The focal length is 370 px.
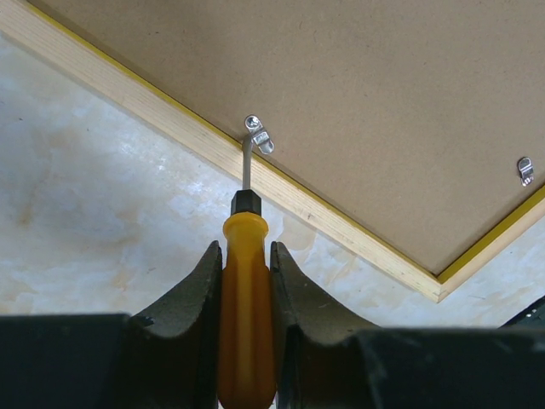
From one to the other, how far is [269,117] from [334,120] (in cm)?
3.7

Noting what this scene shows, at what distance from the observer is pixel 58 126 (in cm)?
18.5

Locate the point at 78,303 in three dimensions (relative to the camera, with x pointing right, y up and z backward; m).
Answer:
(-0.135, -0.069, -0.246)

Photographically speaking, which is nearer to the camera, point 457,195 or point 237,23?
point 237,23

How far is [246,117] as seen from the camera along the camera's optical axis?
19.6cm

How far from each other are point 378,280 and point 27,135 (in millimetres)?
256

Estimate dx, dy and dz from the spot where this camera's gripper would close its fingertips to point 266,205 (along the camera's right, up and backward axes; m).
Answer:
(0.005, 0.018, -0.087)

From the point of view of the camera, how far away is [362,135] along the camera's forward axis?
215 millimetres

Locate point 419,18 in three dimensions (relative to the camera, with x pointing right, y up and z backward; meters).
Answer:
(0.074, 0.094, -0.189)

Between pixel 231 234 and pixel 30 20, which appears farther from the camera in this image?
pixel 30 20

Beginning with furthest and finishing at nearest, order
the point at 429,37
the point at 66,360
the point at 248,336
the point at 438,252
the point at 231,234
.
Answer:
the point at 438,252 > the point at 429,37 > the point at 231,234 > the point at 248,336 > the point at 66,360

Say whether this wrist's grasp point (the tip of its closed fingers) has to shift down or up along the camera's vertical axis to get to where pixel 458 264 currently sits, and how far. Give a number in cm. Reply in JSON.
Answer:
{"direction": "down", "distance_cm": 2.5}

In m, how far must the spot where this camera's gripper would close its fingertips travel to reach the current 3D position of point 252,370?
0.060

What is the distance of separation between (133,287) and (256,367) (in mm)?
179

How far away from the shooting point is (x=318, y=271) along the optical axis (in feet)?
0.904

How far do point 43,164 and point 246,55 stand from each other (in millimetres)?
125

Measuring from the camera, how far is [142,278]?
0.246 meters

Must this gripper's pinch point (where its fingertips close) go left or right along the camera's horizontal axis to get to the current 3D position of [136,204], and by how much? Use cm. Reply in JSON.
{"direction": "left", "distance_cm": 7.2}

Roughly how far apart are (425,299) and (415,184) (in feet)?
0.413

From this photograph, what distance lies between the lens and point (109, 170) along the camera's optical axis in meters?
0.203

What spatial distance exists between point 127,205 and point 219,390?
0.496 feet

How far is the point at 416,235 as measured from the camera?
10.36 inches

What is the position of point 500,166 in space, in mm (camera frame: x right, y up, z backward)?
(147, 25, -247)

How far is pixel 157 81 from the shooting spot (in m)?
0.178

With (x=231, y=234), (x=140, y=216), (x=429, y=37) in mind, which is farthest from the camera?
(x=140, y=216)

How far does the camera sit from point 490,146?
0.237 m

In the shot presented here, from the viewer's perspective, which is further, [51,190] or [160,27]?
[51,190]
